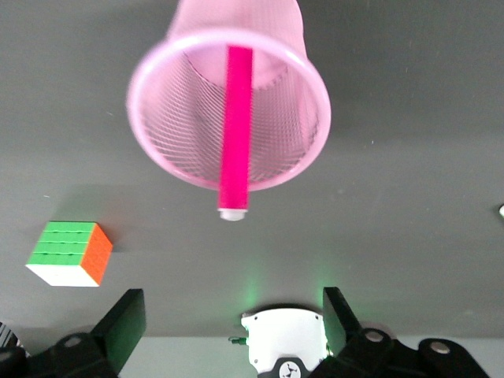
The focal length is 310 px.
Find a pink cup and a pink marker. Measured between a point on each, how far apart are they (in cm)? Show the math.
Pink cup: at (185, 127), depth ≈ 18.3 cm
Pink marker: at (235, 130), depth ≈ 15.4 cm
Difference across the image ≈ 3.2 cm
Depth difference = 18.3 − 15.4 = 2.9 cm
Distance = √(difference across the image² + depth difference²) = √(3.2² + 2.9²) = 4.3 cm
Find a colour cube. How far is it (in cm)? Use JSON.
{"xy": [71, 254], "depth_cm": 35.1}
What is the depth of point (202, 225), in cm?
38.1
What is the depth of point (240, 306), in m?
0.610
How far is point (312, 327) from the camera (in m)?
0.588
